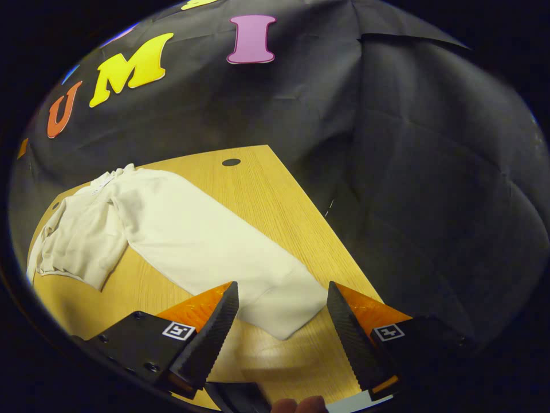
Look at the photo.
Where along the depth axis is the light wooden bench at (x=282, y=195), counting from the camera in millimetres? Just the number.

364

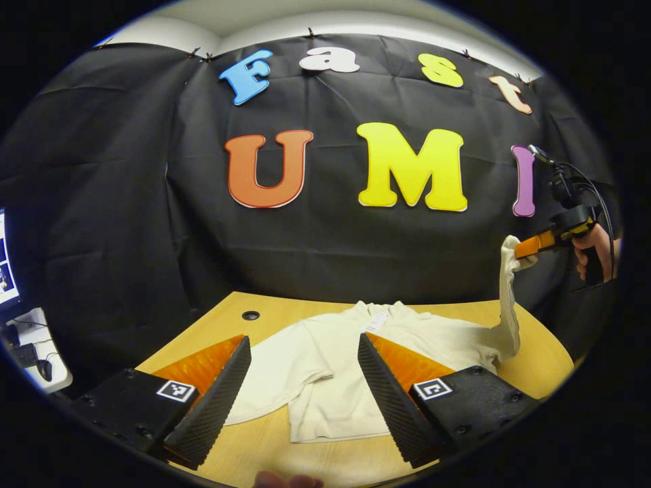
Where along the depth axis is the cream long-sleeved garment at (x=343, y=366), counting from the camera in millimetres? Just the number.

342

